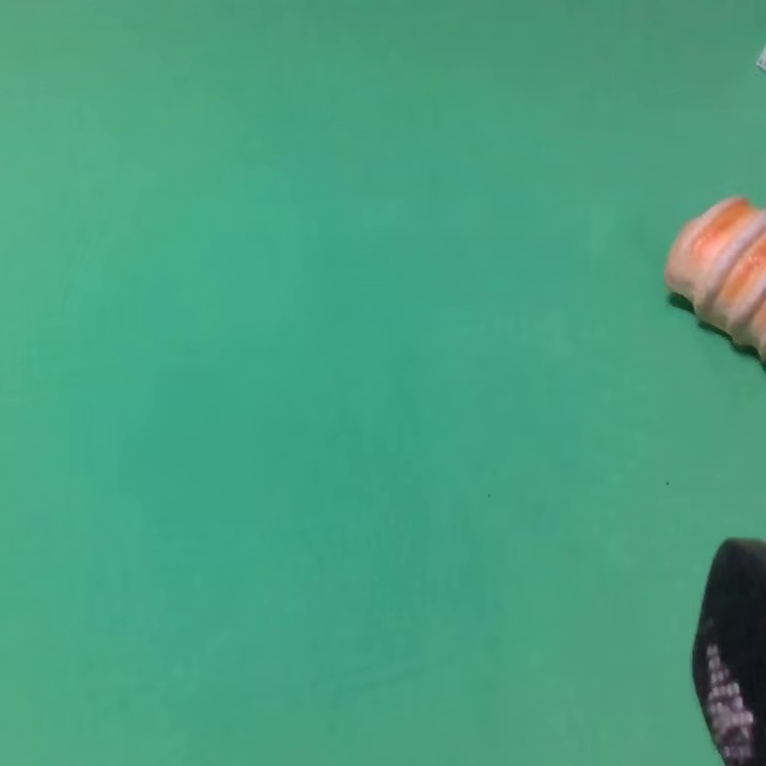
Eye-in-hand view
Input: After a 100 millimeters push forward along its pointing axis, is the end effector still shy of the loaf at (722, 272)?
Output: Yes
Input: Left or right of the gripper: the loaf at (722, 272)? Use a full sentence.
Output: The loaf at (722, 272) is positioned to the gripper's right.
